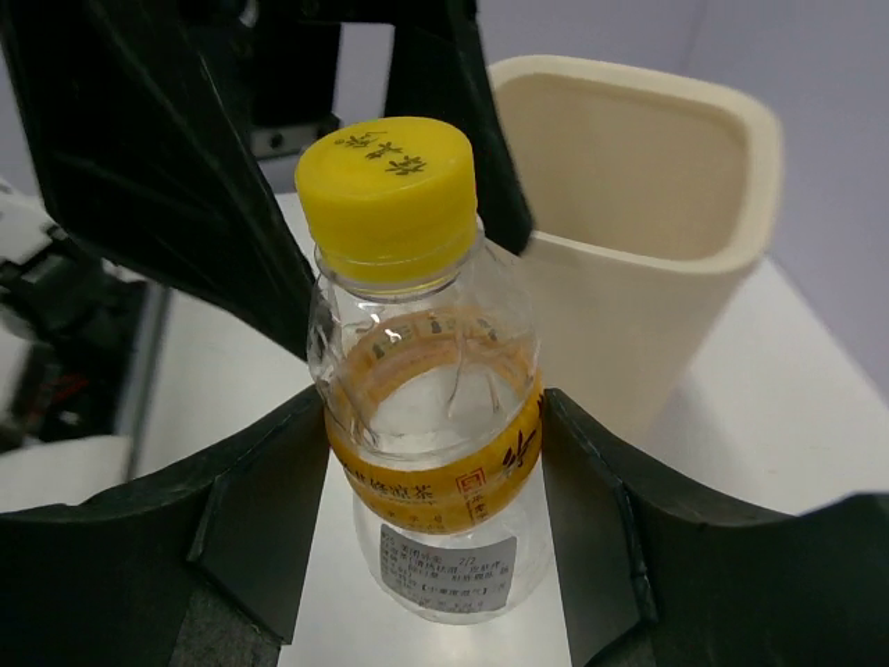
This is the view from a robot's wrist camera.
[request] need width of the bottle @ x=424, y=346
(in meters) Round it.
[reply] roughly 0.05 m
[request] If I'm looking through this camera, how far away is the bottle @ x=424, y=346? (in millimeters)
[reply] About 110 mm.
